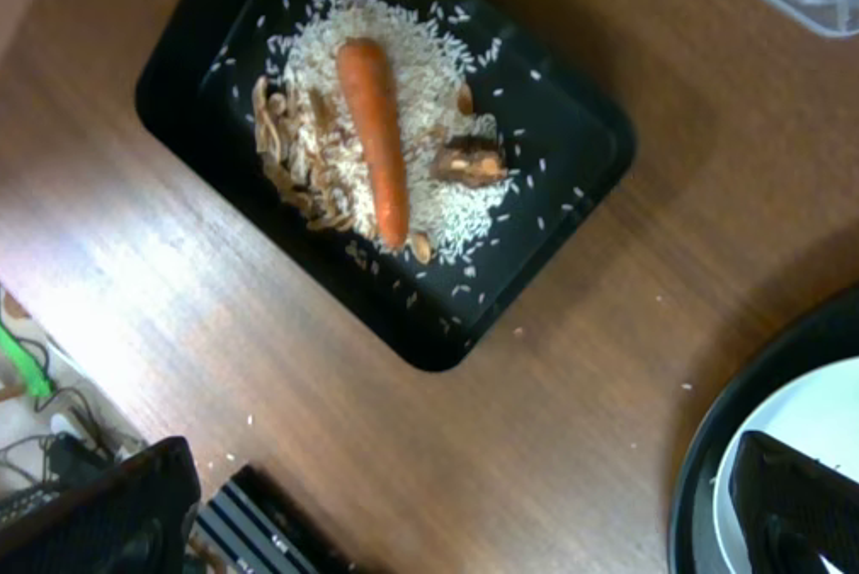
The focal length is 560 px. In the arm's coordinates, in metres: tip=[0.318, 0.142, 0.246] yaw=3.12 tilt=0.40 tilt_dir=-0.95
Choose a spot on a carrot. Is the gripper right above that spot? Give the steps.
Carrot: pixel (368, 82)
Where the gripper would land: (570, 268)
Offset right in the image ≈ -0.116 m
Offset up in the image ≈ 0.108 m
Image right, in the arm's axes = (cos(yaw), sin(yaw)) = (cos(3.12), sin(3.12)) = (-1.000, 0.022)
Image up, in the arm's axes = (-sin(yaw), cos(yaw)) = (-0.022, -1.000)
Move = offset right · image right + offset up · image up = -0.116 · (-1.000, 0.022) + 0.108 · (-0.022, -1.000) = (0.114, -0.111) m
New position = tip + move = (0.318, 0.142) + (0.114, -0.111) = (0.432, 0.031) m
Distance to move = √(0.114² + (-0.111)²) = 0.159 m
Lined up (within 0.02 m)? 0.159 ≥ 0.02, so no
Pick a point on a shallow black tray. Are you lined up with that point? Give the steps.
Shallow black tray: pixel (208, 62)
Where the gripper would land: (570, 268)
Offset right in the image ≈ -0.245 m
Offset up in the image ≈ 0.131 m
Image right, in the arm's axes = (cos(yaw), sin(yaw)) = (cos(3.12), sin(3.12)) = (-1.000, 0.022)
Image up, in the arm's axes = (-sin(yaw), cos(yaw)) = (-0.022, -1.000)
Move = offset right · image right + offset up · image up = -0.245 · (-1.000, 0.022) + 0.131 · (-0.022, -1.000) = (0.242, -0.136) m
New position = tip + move = (0.318, 0.142) + (0.242, -0.136) = (0.560, 0.006) m
Distance to move = √(0.242² + (-0.136)²) = 0.278 m
Lined up (within 0.02 m)? 0.278 ≥ 0.02, so no
